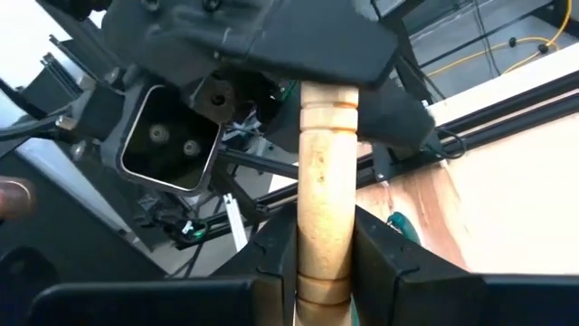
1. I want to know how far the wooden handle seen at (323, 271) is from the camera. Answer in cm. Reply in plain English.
The distance from the camera to the wooden handle seen at (323, 271) is 8.5 centimetres.
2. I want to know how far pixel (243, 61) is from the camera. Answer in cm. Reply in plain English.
The distance from the camera to pixel (243, 61) is 9.1 centimetres.
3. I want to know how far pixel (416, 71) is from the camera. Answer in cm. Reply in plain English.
The distance from the camera to pixel (416, 71) is 92.8 centimetres.
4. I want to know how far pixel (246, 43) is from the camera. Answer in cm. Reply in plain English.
The distance from the camera to pixel (246, 43) is 8.7 centimetres.
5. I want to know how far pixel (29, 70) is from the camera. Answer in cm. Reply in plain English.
The distance from the camera to pixel (29, 70) is 229.4 centimetres.
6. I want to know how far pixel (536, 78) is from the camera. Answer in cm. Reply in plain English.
The distance from the camera to pixel (536, 78) is 53.3 centimetres.
